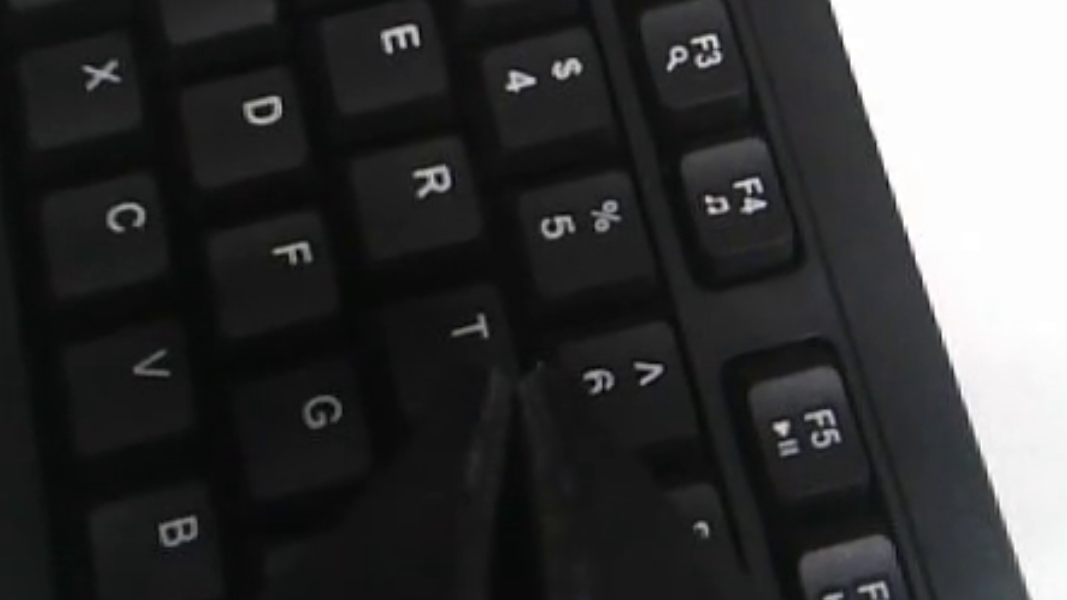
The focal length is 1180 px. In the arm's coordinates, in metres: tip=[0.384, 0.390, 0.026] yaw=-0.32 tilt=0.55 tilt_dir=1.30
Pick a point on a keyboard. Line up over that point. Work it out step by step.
Keyboard: at (261, 39)
Where the gripper would land: (511, 503)
Offset right in the image: about -0.033 m
Offset up in the image: about 0.056 m
Image right, in the arm's axes = (cos(yaw), sin(yaw)) = (cos(-0.32), sin(-0.32)) = (0.949, -0.315)
Image up, in the arm's axes = (-sin(yaw), cos(yaw)) = (0.315, 0.949)
Move = offset right * image right + offset up * image up = -0.033 * (0.949, -0.315) + 0.056 * (0.315, 0.949) = (-0.014, 0.064) m
Goal = tip + move = (0.384, 0.390) + (-0.014, 0.064) = (0.370, 0.454) m
Length of the move = sqrt((-0.014)^2 + 0.064^2) = 0.066 m
Lined up already (within 0.02 m)? 0.066 >= 0.02, so no
